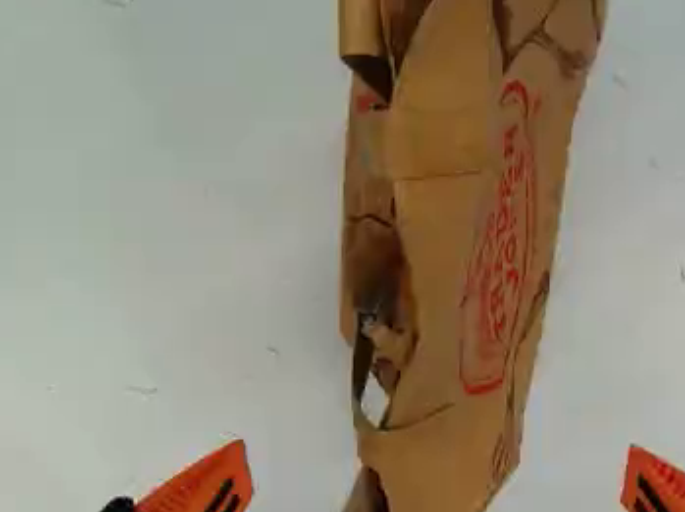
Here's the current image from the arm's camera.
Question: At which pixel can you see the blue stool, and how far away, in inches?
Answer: The camera can't see the blue stool from here.

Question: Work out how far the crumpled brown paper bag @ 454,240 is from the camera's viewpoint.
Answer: around 6.7 in

